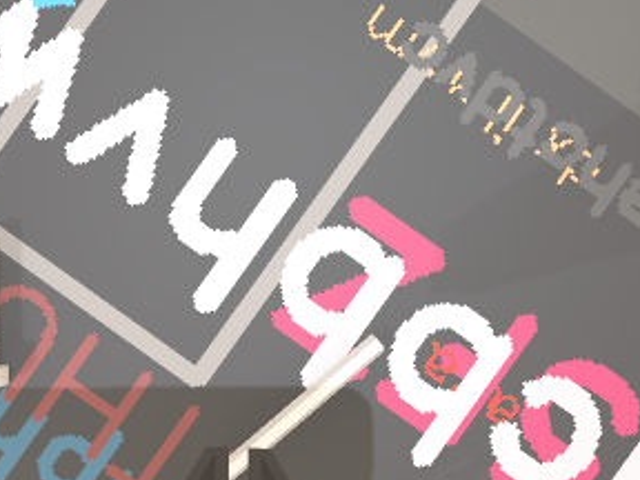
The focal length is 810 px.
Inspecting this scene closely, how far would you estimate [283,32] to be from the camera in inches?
6.06

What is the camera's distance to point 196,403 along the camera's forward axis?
0.149 meters

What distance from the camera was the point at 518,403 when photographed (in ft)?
0.511

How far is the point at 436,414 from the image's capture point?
15.4 centimetres

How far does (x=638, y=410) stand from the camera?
0.158 meters

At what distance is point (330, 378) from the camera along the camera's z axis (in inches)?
5.84

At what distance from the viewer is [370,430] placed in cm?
15.2

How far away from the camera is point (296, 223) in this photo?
152 millimetres
